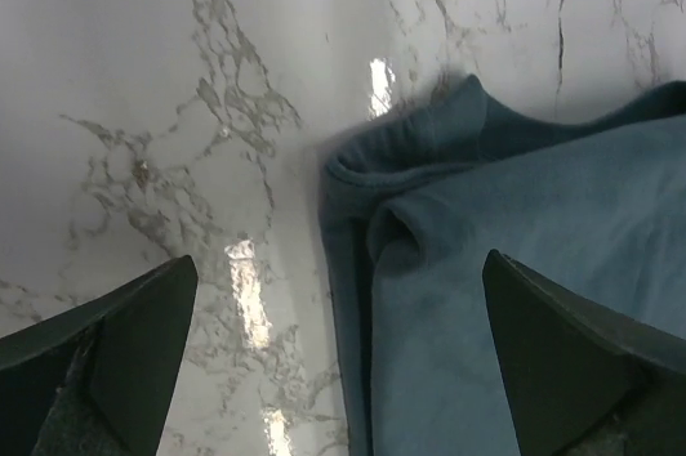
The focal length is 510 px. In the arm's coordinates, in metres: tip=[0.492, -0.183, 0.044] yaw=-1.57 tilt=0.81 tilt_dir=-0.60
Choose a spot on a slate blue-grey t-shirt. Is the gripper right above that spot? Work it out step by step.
Slate blue-grey t-shirt: pixel (611, 205)
Where the gripper would land: (293, 241)
Offset right in the picture ~ 0.118 m
Offset up in the picture ~ 0.006 m
Picture right, in the arm's axes = (cos(yaw), sin(yaw)) = (cos(-1.57), sin(-1.57)) = (0.001, -1.000)
Picture up, in the arm's axes = (-sin(yaw), cos(yaw)) = (1.000, 0.001)
Move = offset right * picture right + offset up * picture up = 0.118 * (0.001, -1.000) + 0.006 * (1.000, 0.001) = (0.006, -0.118) m
Goal = tip + move = (0.492, -0.183) + (0.006, -0.118) = (0.498, -0.301) m
Distance to move = sqrt(0.006**2 + (-0.118)**2) = 0.118 m
Lined up (within 0.02 m)? 0.118 >= 0.02, so no
